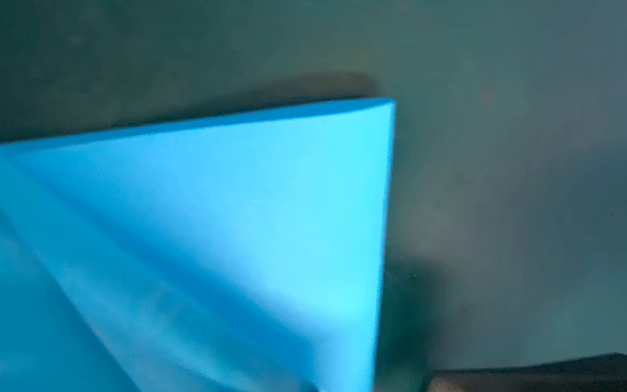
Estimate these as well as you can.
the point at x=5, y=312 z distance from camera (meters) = 0.076
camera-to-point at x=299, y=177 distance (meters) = 0.109
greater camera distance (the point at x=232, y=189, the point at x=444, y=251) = point at x=444, y=251
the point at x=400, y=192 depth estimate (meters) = 0.141
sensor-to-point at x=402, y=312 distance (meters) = 0.162
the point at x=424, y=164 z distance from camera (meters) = 0.145
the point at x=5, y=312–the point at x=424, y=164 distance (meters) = 0.113
